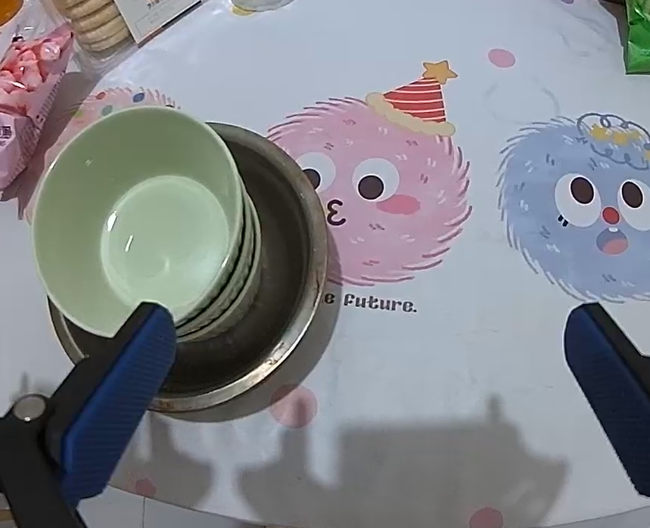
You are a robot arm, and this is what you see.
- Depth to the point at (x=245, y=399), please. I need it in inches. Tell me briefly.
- 11.1 inches or so.
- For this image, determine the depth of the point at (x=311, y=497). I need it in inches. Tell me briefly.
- 10.2 inches.
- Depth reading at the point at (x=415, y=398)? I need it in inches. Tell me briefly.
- About 10.8 inches from the camera.
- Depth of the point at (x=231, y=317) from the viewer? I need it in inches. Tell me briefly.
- Roughly 9.8 inches from the viewpoint.
